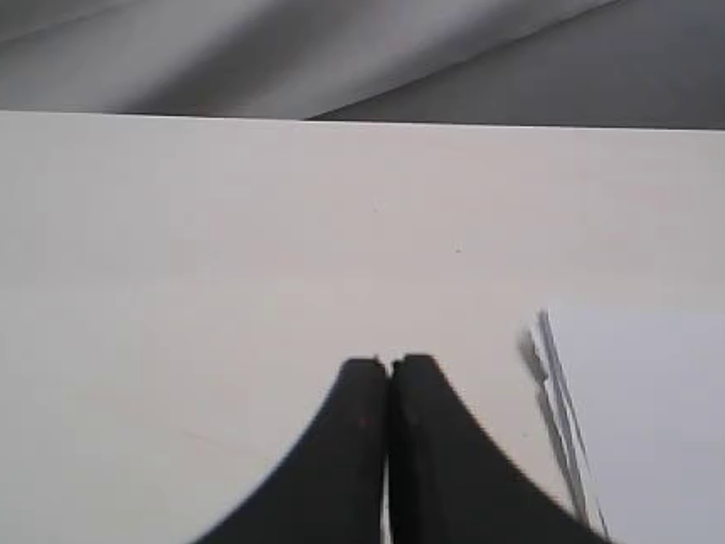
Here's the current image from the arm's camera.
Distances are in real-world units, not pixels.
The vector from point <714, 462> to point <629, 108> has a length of 0.690 m.
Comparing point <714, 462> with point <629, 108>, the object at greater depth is point <629, 108>.
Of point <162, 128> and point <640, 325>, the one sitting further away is point <162, 128>.
